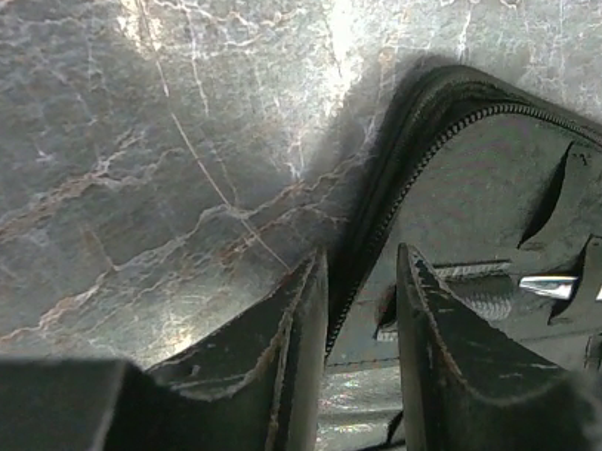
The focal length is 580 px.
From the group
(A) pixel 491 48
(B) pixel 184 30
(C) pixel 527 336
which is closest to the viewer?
(B) pixel 184 30

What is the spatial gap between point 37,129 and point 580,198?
175mm

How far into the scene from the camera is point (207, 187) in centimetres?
12.5

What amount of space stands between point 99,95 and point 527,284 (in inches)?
6.34

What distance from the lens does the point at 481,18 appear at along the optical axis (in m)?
0.145

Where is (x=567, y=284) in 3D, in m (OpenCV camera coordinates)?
(0.105, 0.024, 0.220)

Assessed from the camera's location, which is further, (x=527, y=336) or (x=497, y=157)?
(x=527, y=336)

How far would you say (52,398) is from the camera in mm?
36

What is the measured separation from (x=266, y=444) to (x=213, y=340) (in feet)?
0.060

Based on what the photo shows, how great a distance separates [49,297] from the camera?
11.9cm

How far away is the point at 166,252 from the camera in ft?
0.419

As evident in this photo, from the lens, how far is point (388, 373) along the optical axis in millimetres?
186

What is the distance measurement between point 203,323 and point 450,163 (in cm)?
7.6

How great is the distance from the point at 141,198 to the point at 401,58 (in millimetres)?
68

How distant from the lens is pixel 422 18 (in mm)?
135

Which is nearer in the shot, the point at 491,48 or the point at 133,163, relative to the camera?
the point at 133,163

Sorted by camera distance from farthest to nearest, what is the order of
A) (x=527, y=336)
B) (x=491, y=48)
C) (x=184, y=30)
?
1. (x=527, y=336)
2. (x=491, y=48)
3. (x=184, y=30)

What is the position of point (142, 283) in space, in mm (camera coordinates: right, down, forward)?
(-33, 12, 128)

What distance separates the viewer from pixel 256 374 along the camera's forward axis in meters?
0.074

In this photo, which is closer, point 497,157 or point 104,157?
point 104,157

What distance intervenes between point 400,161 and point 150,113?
0.065m

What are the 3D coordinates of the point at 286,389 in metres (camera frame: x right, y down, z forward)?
(-0.002, 0.026, 0.097)

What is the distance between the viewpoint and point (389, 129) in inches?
5.74
